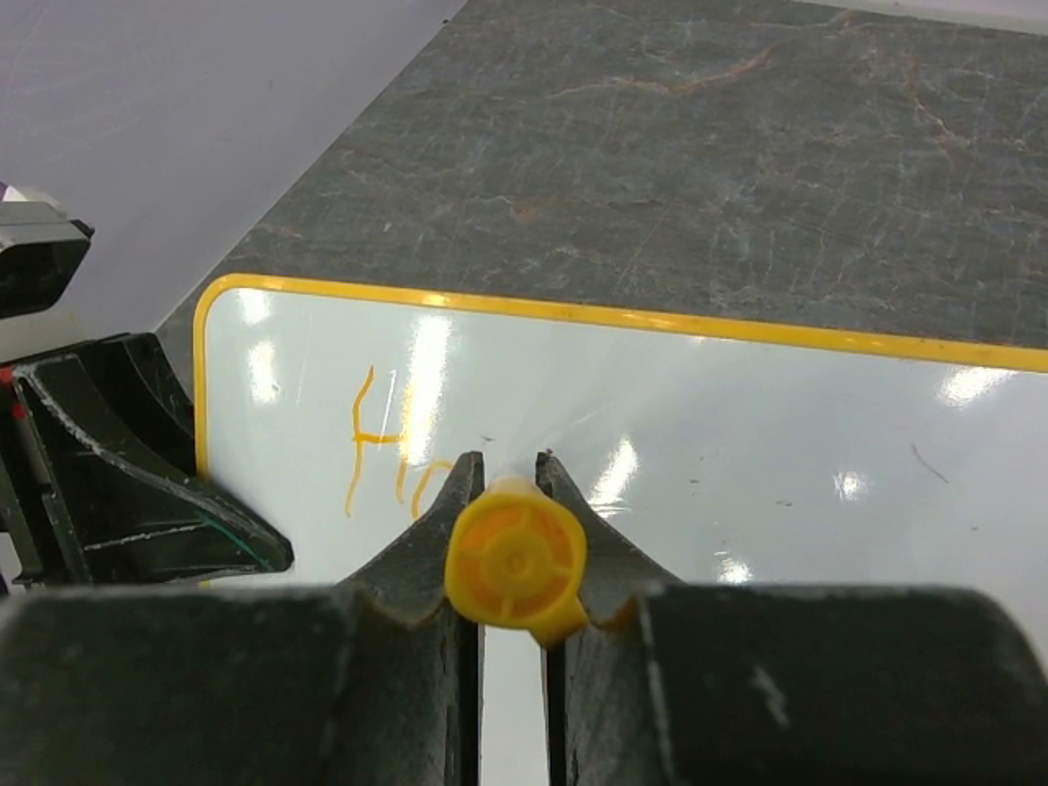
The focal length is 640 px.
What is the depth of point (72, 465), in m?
0.249
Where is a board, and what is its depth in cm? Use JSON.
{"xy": [755, 451], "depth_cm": 18.8}
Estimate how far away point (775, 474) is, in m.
0.187
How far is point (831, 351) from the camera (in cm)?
17.6
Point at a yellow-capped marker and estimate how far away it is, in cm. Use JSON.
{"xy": [514, 565], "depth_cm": 7.4}
